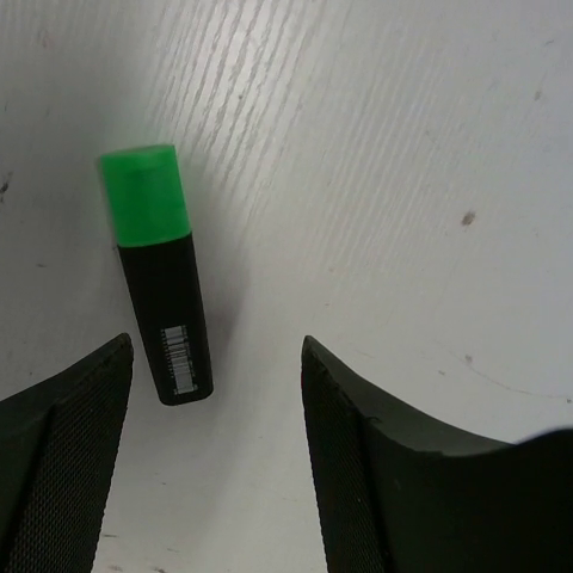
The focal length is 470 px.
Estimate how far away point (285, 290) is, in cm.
20.0
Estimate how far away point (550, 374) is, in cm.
24.7
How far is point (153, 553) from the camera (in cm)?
24.0
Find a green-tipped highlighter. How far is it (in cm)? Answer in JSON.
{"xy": [142, 179], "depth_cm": 15.8}
